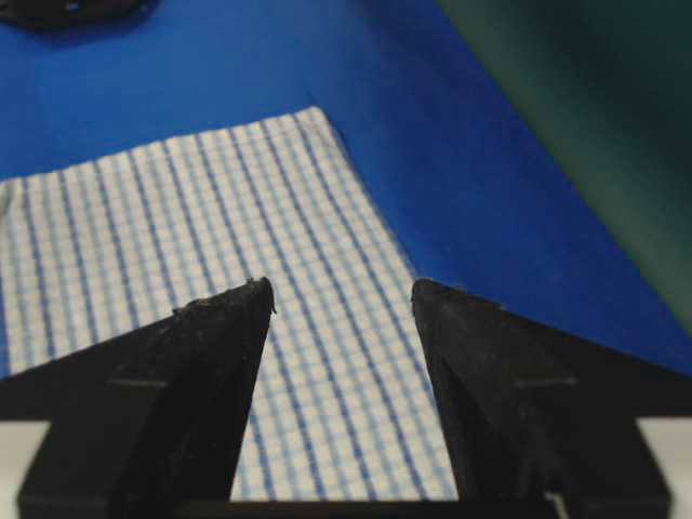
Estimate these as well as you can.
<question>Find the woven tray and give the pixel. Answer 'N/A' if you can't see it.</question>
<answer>N/A</answer>
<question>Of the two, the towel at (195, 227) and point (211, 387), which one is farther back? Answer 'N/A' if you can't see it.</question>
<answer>towel at (195, 227)</answer>
